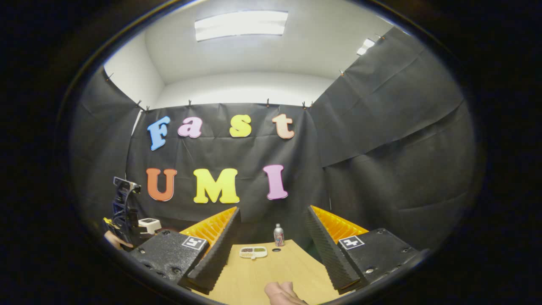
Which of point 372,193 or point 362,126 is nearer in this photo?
point 372,193

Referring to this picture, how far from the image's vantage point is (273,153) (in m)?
1.13

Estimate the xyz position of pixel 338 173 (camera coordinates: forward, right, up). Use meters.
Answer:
(0.935, 0.506, -0.150)

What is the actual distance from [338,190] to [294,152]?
51.5 centimetres

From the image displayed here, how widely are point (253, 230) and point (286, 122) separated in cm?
108.0

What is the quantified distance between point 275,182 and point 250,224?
0.42 m

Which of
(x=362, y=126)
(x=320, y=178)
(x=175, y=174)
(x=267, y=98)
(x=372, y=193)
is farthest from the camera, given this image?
(x=267, y=98)

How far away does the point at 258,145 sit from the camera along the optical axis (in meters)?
1.13

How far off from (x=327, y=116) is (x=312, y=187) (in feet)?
2.24

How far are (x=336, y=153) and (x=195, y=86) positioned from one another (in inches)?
85.55

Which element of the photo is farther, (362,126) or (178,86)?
(178,86)

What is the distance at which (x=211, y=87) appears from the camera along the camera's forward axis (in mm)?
1660

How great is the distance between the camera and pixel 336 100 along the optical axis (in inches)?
35.19

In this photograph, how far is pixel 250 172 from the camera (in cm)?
104.6

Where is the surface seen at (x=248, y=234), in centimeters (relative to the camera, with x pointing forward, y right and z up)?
(85.3, -16.8, -66.5)

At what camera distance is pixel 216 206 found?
88.7 cm

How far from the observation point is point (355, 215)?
724 millimetres

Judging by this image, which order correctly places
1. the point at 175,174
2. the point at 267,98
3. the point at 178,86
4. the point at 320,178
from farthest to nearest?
the point at 178,86, the point at 267,98, the point at 320,178, the point at 175,174

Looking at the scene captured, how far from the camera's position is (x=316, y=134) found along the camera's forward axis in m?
1.22

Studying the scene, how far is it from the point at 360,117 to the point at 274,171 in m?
0.77

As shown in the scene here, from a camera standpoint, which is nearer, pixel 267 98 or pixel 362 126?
pixel 362 126

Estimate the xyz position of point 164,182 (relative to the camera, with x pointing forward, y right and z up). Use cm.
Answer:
(81.6, -84.3, -24.5)

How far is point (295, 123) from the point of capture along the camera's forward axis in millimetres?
1256
